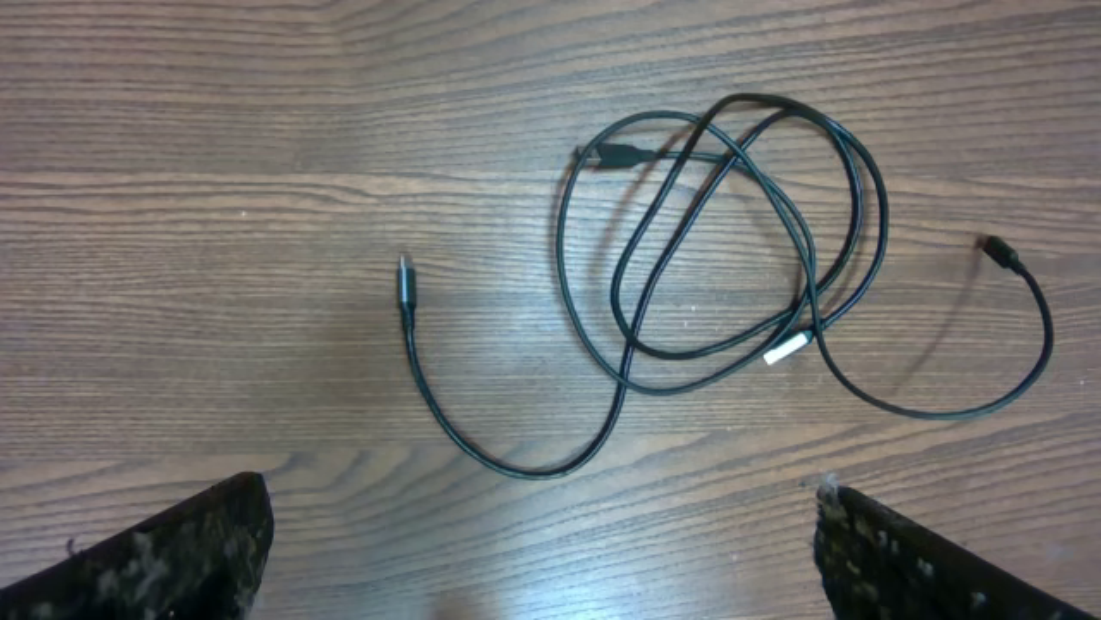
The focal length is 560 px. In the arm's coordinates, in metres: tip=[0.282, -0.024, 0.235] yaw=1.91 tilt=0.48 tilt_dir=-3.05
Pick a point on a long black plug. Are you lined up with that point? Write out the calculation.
Long black plug: pixel (408, 278)
Where the gripper would land: (499, 371)
Error right in the picture ≈ -0.054 m
Error up in the picture ≈ 0.055 m
Picture right, in the arm's axes = (cos(yaw), sin(yaw)) = (cos(1.91), sin(1.91)) = (-0.333, 0.943)
Picture up, in the arm's axes = (-sin(yaw), cos(yaw)) = (-0.943, -0.333)
Move = error right * picture right + error up * picture up = -0.054 * (-0.333, 0.943) + 0.055 * (-0.943, -0.333) = (-0.034, -0.069) m
Target = tip + move = (0.282, -0.024) + (-0.034, -0.069) = (0.248, -0.093) m
Length of the move = sqrt((-0.034)^2 + (-0.069)^2) = 0.077 m
Lined up (within 0.02 m)? 0.077 >= 0.02, so no
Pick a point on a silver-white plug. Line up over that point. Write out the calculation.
Silver-white plug: pixel (787, 350)
Where the gripper would land: (499, 371)
Error right in the picture ≈ 0.183 m
Error up in the picture ≈ 0.012 m
Picture right, in the arm's axes = (cos(yaw), sin(yaw)) = (cos(1.91), sin(1.91)) = (-0.333, 0.943)
Picture up, in the arm's axes = (-sin(yaw), cos(yaw)) = (-0.943, -0.333)
Move = error right * picture right + error up * picture up = 0.183 * (-0.333, 0.943) + 0.012 * (-0.943, -0.333) = (-0.072, 0.169) m
Target = tip + move = (0.282, -0.024) + (-0.072, 0.169) = (0.210, 0.145) m
Length of the move = sqrt((-0.072)^2 + 0.169^2) = 0.184 m
Lined up before the move (within 0.02 m)? 0.184 >= 0.02, so no
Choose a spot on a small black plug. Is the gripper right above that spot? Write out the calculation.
Small black plug: pixel (998, 252)
Where the gripper would land: (499, 371)
Error right in the picture ≈ 0.335 m
Error up in the picture ≈ 0.078 m
Picture right, in the arm's axes = (cos(yaw), sin(yaw)) = (cos(1.91), sin(1.91)) = (-0.333, 0.943)
Picture up, in the arm's axes = (-sin(yaw), cos(yaw)) = (-0.943, -0.333)
Move = error right * picture right + error up * picture up = 0.335 * (-0.333, 0.943) + 0.078 * (-0.943, -0.333) = (-0.185, 0.290) m
Target = tip + move = (0.282, -0.024) + (-0.185, 0.290) = (0.097, 0.266) m
Length of the move = sqrt((-0.185)^2 + 0.290^2) = 0.344 m
Lined up (within 0.02 m)? 0.344 >= 0.02, so no
